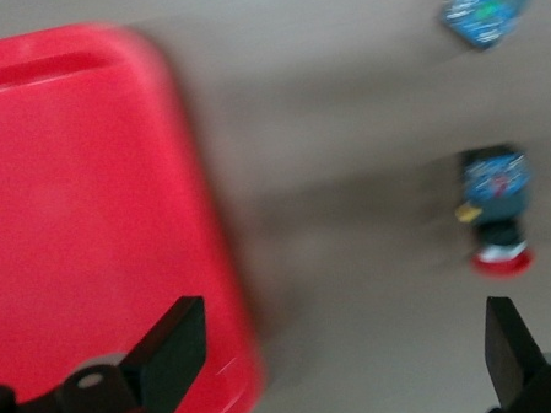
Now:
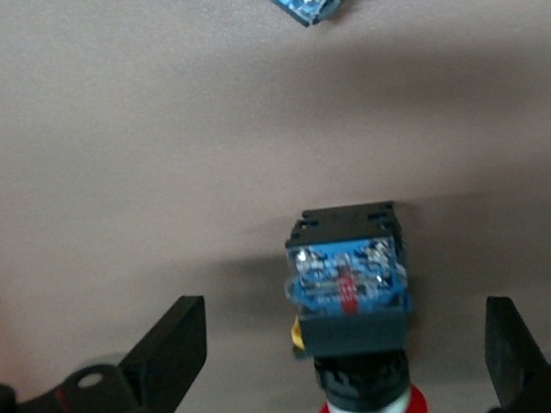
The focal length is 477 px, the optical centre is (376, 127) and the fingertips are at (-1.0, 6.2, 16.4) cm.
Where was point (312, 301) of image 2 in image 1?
[478, 193]
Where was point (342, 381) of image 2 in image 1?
[492, 235]
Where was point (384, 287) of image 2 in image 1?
[515, 183]
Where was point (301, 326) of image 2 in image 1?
[471, 207]
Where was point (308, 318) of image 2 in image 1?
[475, 202]
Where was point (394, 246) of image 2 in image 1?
[522, 160]
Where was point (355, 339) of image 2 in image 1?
[500, 211]
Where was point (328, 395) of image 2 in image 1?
[482, 244]
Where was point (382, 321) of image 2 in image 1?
[513, 201]
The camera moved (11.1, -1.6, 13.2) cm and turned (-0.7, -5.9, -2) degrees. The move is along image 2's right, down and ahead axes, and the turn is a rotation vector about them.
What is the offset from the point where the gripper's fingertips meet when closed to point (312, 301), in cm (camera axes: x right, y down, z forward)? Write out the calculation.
Same point in image 1: (478, 193)
Lens distortion: small
Corrected for the turn = (478, 193) rotated by (0.7, 5.9, 2) degrees = (528, 193)
Disparity in x = 528 - 312 = 216 px
Pixels from centre = 528 - 376 = 152 px
Depth = (focal length * move right - pixels from centre * move ahead) / disparity = (477 * 11.1 - 152 * 13.2) / 216 = (5294.7 - 2006.4) / 216 = 3288.3 / 216 = 15.2 cm
Right of the camera = (x - centre x) * depth / focal length = (312 - 376) * 15.2 / 477 = -2.0 cm
Down from the camera = (y - centre y) * depth / focal length = (301 - 127) * 15.2 / 477 = 5.5 cm
Offset = (right, down, depth) - fingertips = (-2.0, 5.5, 15.2) - (-1.0, 6.2, 16.4) = (-1.0, -0.7, -1.2) cm
Between the fingers? yes
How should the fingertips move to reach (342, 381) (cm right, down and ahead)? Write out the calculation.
Same point in image 1: (492, 235)
Lens distortion: small
Corrected for the turn = (492, 235) rotated by (0.7, 5.9, 2) degrees = (541, 237)
Disparity in x = 541 - 342 = 199 px
Pixels from centre = 541 - 376 = 165 px
Depth = (focal length * move right - pixels from centre * move ahead) / disparity = (477 * 11.1 - 165 * 13.2) / 199 = (5294.7 - 2178) / 199 = 3116.7 / 199 = 15.7 cm
Right of the camera = (x - centre x) * depth / focal length = (342 - 376) * 15.7 / 477 = -1.1 cm
Down from the camera = (y - centre y) * depth / focal length = (381 - 127) * 15.7 / 477 = 8.4 cm
Offset = (right, down, depth) - fingertips = (-1.1, 8.4, 15.7) - (-1.0, 6.2, 16.4) = (-0.1, 2.2, -0.7) cm
Between the fingers? no
